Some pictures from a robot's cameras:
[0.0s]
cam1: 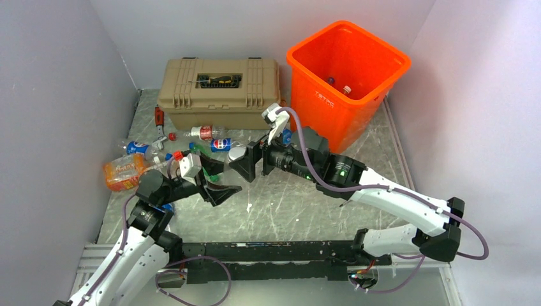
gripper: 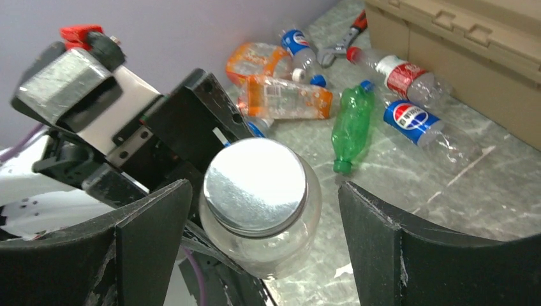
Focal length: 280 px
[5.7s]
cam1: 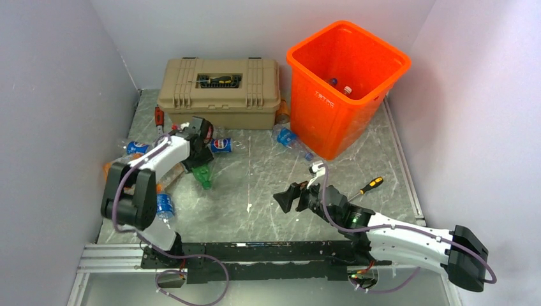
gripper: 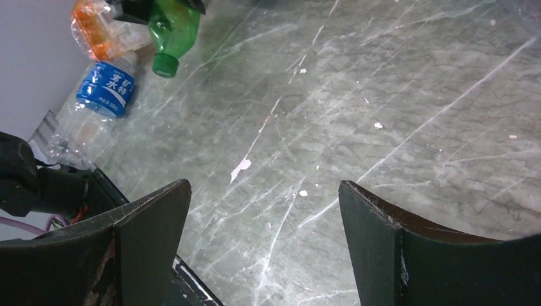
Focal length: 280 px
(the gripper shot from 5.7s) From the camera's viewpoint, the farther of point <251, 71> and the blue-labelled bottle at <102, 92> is the blue-labelled bottle at <102, 92>.
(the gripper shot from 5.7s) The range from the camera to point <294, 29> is three hundred forty-six millimetres.
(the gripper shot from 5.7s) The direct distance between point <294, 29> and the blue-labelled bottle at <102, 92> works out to three hundred seven millimetres.
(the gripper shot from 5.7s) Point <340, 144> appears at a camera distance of two hundred sixty-eight millimetres.
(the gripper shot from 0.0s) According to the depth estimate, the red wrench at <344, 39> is six hundred thirty-seven millimetres from the camera.
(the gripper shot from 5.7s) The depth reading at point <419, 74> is two hundred fifty-five millimetres.
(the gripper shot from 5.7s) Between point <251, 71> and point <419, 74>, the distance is one hundred ninety-five millimetres.
